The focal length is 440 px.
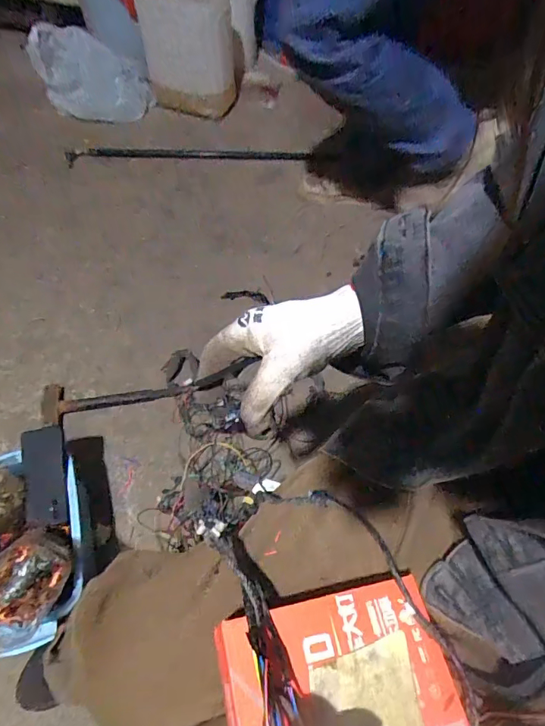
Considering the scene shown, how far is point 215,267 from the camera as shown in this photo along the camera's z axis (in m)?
1.277

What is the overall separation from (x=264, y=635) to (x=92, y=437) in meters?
0.702

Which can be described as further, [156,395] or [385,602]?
[156,395]

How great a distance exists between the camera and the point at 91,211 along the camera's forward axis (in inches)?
47.82

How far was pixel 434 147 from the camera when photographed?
960 millimetres

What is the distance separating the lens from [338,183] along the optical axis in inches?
48.98

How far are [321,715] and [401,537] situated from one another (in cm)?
15.2

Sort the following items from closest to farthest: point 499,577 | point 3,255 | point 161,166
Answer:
point 499,577 < point 3,255 < point 161,166

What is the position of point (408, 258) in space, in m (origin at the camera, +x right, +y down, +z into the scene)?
(0.105, -0.081, 0.345)

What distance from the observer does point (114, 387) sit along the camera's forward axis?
963 mm

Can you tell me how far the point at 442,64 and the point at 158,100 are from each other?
81.6 centimetres

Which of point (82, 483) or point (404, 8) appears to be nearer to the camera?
point (404, 8)

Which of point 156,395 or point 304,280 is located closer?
point 156,395

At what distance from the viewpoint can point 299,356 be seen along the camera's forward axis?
341 millimetres

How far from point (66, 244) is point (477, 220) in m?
1.027

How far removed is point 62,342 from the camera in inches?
38.96

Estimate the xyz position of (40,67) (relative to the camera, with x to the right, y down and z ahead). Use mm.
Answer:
(-572, -730, 1101)

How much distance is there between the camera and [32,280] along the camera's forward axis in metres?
1.058

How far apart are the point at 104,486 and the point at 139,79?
104.6 centimetres

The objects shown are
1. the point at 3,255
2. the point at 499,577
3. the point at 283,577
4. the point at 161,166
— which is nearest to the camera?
the point at 499,577

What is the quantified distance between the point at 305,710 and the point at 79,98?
4.695ft

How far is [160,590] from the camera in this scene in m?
0.386

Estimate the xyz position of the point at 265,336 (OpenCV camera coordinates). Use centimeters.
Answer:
(-0.6, -2.2, 35.6)
